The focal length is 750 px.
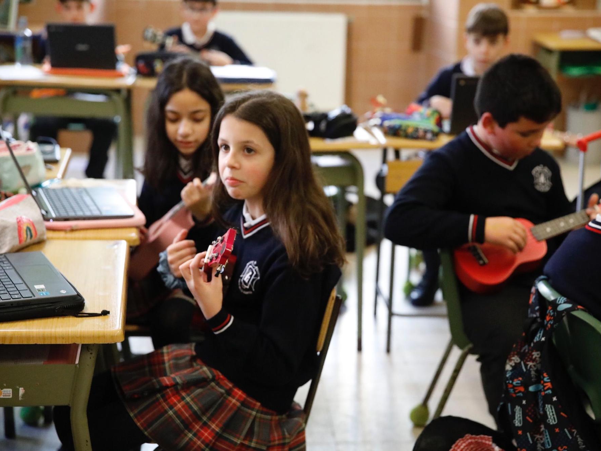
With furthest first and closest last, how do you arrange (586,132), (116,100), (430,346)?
(586,132), (116,100), (430,346)

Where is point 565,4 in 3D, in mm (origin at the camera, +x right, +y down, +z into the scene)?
(1989, -1652, 5571)

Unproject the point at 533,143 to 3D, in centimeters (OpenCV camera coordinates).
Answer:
(61, -22, 196)

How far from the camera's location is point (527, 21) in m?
5.36

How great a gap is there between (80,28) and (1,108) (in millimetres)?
530

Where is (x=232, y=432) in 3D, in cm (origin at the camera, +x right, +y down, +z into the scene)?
(-13, 40, 144)

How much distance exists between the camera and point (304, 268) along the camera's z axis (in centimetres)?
141

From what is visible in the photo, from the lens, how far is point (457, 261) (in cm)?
197

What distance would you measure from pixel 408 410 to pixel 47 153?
1.39 meters

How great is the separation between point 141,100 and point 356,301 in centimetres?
326

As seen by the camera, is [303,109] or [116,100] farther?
[116,100]

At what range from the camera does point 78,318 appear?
1.26m

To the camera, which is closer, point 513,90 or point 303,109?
point 513,90

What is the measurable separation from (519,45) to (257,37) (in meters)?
1.98

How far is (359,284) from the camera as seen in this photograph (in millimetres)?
2765

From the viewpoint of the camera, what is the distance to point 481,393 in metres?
2.48

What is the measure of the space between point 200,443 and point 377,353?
1.42 meters

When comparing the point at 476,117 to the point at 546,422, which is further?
the point at 476,117

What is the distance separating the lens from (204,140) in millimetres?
2050

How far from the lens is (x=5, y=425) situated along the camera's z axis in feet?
6.75

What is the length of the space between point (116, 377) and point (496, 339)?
3.07 feet

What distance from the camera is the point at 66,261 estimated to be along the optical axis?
1521 millimetres

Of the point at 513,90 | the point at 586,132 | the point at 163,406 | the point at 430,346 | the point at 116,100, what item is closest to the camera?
the point at 163,406
